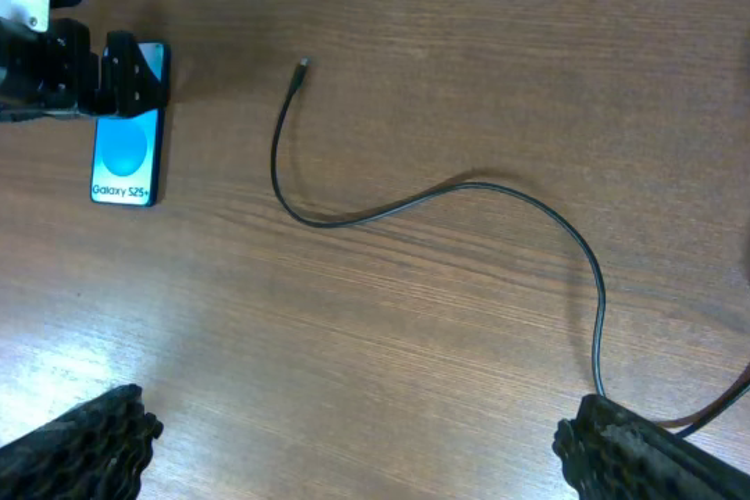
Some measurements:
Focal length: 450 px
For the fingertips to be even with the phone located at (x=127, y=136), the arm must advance 37 cm.
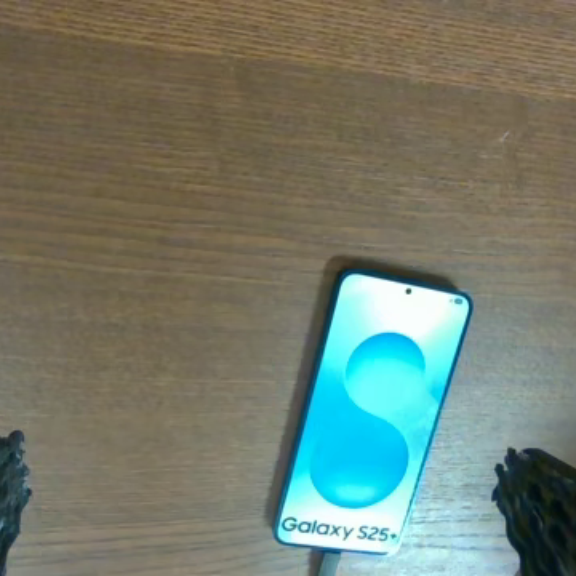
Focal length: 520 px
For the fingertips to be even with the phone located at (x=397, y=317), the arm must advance 16 cm.
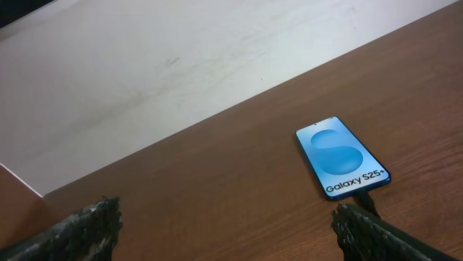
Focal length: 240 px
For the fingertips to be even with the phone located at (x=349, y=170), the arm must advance 18 cm.
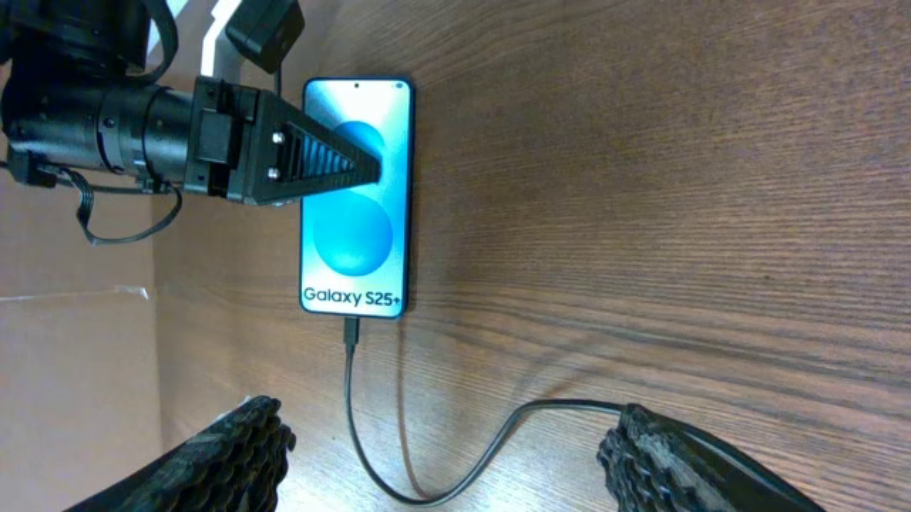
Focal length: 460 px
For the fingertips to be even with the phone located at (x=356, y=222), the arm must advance 22 cm.
